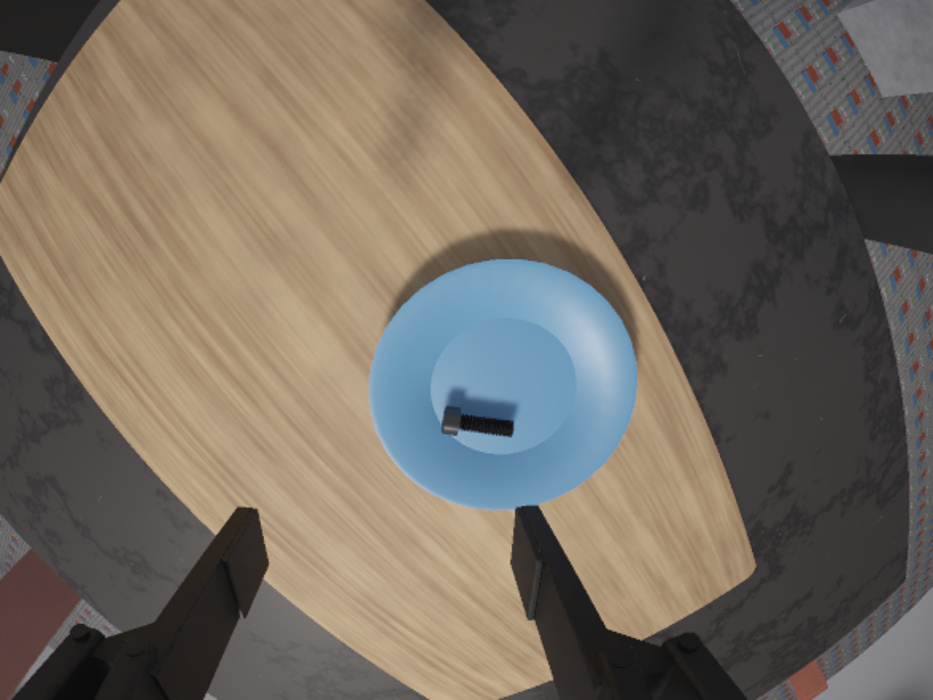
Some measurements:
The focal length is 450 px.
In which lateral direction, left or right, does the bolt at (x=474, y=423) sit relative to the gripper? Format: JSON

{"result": "right"}

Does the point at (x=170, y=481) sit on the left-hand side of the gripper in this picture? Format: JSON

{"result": true}

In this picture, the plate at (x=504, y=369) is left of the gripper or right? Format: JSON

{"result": "right"}

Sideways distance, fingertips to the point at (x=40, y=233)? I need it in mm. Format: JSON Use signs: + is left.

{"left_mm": 261}

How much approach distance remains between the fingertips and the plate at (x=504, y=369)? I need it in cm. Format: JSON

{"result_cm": 11.8}

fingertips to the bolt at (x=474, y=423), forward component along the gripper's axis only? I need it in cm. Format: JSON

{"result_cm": 11.2}

